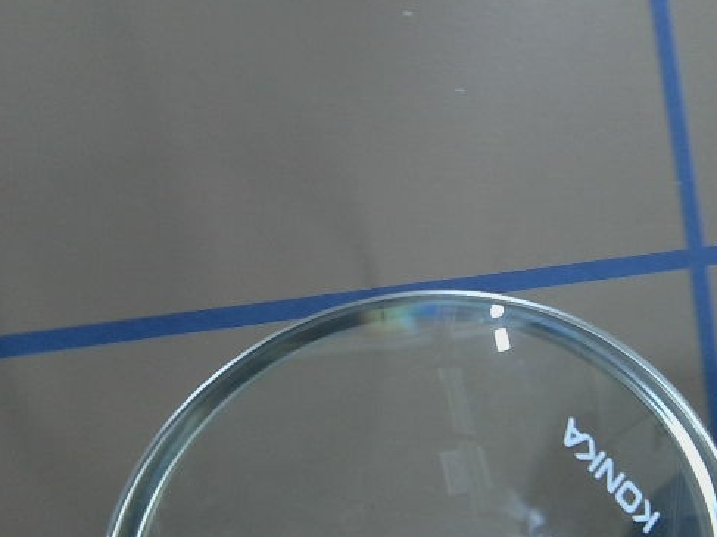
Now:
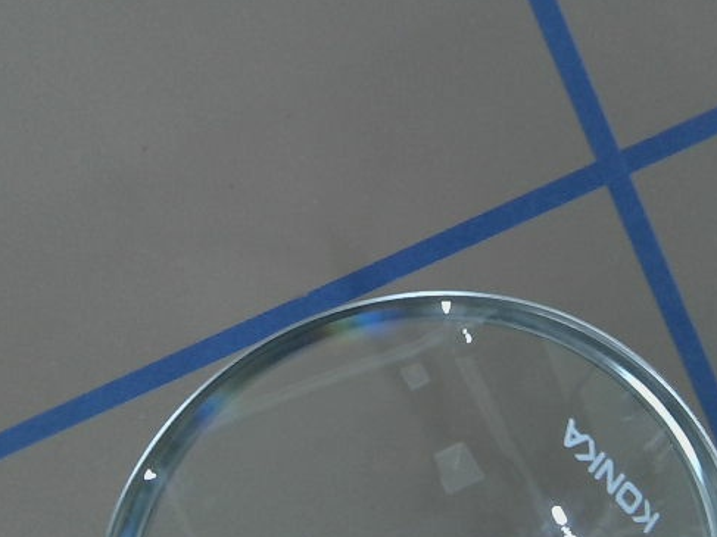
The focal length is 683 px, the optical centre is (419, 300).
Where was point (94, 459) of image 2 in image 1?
out of view
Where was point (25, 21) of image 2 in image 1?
out of view
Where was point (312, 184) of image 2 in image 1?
out of view
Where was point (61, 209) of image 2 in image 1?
out of view
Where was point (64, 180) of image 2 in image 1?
out of view
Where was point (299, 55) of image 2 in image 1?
out of view
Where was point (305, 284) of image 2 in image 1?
out of view
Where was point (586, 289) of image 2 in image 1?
out of view
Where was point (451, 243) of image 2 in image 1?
out of view
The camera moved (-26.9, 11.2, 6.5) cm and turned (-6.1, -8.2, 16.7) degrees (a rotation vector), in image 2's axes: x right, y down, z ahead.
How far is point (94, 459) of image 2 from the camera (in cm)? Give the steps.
In image 1: out of view, so can't triangulate
Estimated depth ~ 28.0 cm
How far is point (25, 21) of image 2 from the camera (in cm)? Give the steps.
In image 1: out of view, so can't triangulate
Estimated depth ~ 25.9 cm
